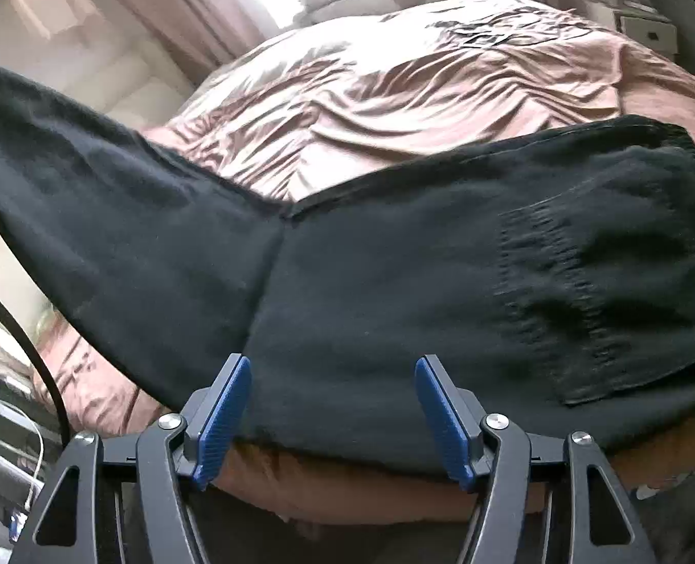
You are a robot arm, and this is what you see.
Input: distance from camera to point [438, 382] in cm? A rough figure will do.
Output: 10 centimeters.
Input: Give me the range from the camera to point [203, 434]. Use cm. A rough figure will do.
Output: 7 centimeters.
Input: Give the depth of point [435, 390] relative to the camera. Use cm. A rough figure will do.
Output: 9 centimeters.
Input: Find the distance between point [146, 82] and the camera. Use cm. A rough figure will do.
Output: 113 centimeters.
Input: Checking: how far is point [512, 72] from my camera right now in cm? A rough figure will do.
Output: 42 centimeters.
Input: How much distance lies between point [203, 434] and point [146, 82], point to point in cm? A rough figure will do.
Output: 175 centimeters.
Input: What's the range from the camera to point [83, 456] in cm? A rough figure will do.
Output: 5 centimeters.
